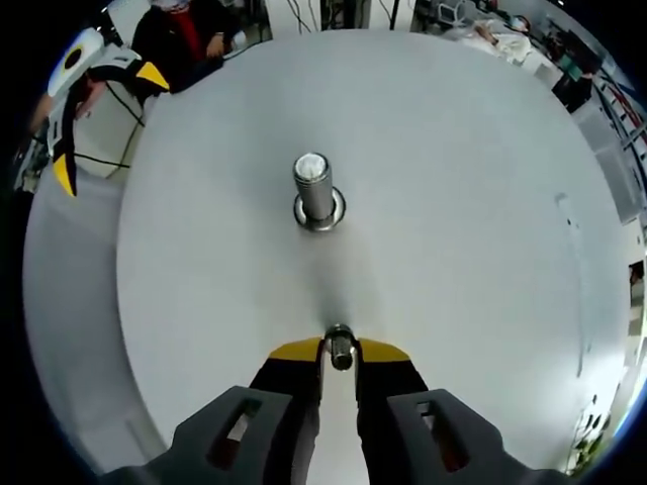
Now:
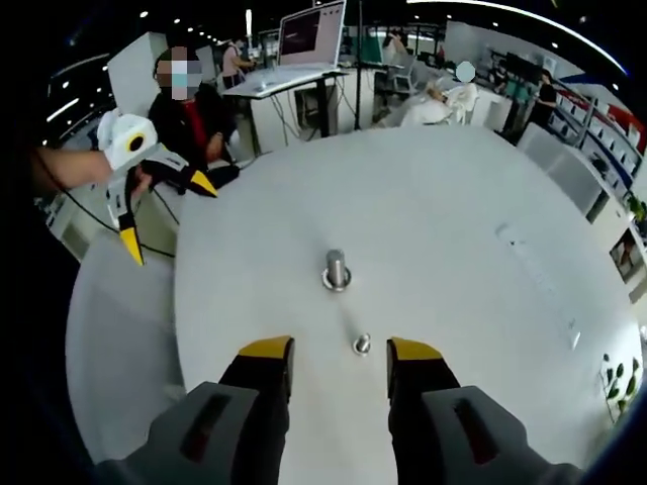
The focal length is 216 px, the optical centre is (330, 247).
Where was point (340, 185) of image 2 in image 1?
[356, 74]
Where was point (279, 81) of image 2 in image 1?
out of view
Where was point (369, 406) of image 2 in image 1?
[339, 420]
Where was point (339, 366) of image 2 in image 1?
hidden
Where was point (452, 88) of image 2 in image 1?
[504, 33]
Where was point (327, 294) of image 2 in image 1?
[303, 233]
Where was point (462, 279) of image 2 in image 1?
[514, 251]
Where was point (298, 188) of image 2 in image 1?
[295, 74]
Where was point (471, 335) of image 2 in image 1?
[504, 342]
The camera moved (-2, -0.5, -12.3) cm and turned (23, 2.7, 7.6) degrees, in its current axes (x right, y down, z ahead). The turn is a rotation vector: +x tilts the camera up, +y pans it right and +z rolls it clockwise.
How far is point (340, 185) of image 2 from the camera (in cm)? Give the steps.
In image 1: (356, 74)
Lens distortion: too large to triangulate
Depth ~ 40.7 cm
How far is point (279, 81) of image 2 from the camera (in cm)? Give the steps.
In image 1: out of view, so can't triangulate
Depth ~ 43.2 cm
